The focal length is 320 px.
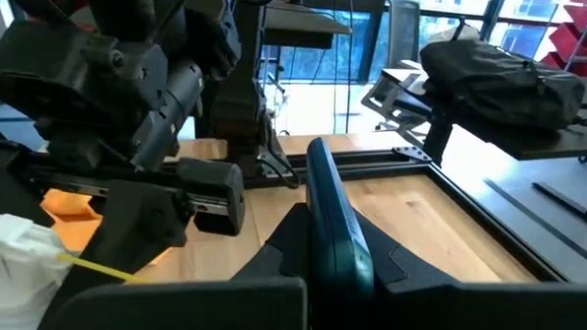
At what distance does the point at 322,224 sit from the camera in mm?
78

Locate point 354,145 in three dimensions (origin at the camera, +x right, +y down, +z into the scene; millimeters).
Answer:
(136, -44, 707)

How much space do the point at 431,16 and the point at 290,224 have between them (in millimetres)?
4133

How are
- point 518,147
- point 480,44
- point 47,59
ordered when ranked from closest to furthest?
point 47,59, point 518,147, point 480,44

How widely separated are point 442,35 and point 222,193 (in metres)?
1.482

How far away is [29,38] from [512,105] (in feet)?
3.698

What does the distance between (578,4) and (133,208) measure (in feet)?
15.988

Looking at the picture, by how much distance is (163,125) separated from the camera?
21.1 cm

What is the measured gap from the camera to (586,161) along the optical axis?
104.68 inches

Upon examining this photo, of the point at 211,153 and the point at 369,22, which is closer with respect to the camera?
the point at 211,153

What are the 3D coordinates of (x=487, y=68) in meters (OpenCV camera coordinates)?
(0.641, -0.319, 1.035)

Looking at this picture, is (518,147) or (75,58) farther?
(518,147)

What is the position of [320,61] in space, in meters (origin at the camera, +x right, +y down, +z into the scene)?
(0.290, -1.123, 3.458)

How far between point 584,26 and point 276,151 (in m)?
4.468

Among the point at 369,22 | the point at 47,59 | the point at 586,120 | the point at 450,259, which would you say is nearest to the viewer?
the point at 47,59

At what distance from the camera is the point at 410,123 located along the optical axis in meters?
2.222

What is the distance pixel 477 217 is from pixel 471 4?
12.901 ft

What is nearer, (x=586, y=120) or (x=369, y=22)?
(x=586, y=120)

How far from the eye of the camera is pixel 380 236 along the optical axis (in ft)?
0.258

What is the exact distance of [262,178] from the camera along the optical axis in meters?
0.554

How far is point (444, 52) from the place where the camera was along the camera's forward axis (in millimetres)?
1231

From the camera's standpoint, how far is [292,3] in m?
1.307

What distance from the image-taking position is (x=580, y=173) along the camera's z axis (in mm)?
2468
